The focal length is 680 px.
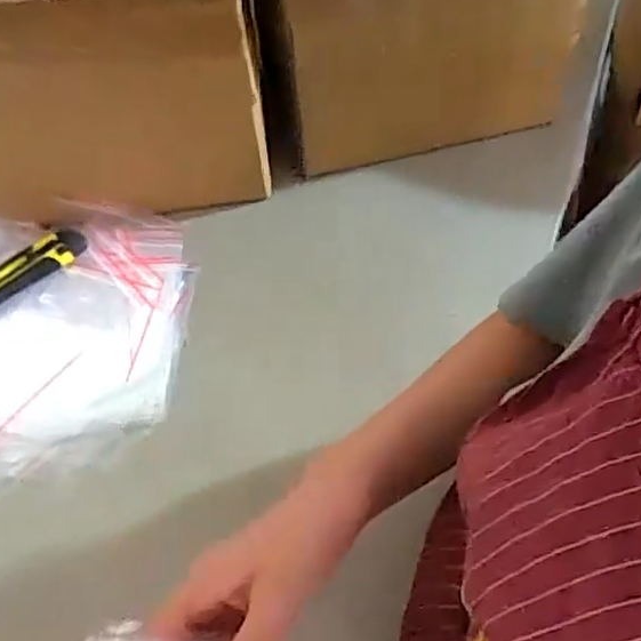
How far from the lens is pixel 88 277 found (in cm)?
67.7

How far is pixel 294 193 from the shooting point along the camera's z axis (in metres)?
0.743

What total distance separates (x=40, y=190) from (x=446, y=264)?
1.362 ft

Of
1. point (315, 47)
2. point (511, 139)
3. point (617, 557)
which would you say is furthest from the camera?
point (511, 139)

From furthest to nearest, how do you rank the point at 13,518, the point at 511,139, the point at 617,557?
the point at 511,139 > the point at 13,518 > the point at 617,557

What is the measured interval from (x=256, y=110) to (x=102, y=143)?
157mm

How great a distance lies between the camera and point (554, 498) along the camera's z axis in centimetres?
25.0

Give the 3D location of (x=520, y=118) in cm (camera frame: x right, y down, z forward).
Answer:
(23.2, -23.3, 77.2)

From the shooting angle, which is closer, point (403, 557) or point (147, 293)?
point (403, 557)

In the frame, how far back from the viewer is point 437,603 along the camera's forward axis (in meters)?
0.401

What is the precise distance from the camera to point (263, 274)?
69.6 centimetres

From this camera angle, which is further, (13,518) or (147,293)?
(147,293)

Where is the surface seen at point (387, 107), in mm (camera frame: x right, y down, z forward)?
(73, -227, 723)

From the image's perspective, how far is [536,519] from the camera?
256 millimetres

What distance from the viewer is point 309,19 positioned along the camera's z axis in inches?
24.33

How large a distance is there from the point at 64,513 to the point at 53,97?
14.23 inches

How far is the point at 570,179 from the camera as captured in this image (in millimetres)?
835

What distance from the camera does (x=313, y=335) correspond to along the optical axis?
671 mm

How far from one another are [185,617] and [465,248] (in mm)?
463

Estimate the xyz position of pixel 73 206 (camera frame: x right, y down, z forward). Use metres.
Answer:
(-0.245, -0.115, 0.702)

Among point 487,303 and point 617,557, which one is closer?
point 617,557

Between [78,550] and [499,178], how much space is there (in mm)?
611

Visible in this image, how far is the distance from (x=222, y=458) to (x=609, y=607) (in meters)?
0.412
